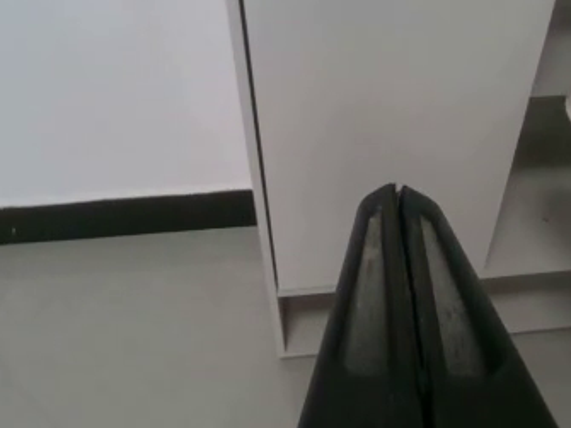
So how far away from us is the grey tiled floor at 65,360 in this picture? Round it.
0.59 metres
So how far away from us is the spot at pixel 63,263 in this picture? Round it.
0.68 metres
So how far away from us is the spot at pixel 304,142 in this picture? Round it.
0.39 metres
So how far away from us is the spot at pixel 428,45 in this picture? Round it.
0.34 metres
So how far away from us is the spot at pixel 227,113 in this picture? Round it.
0.61 metres
So how far away from us is the spot at pixel 23,401 in this picture? Round it.
0.56 metres
Where along the depth axis is the spot at pixel 265,24, counting from the camera? Round it.
0.33 metres
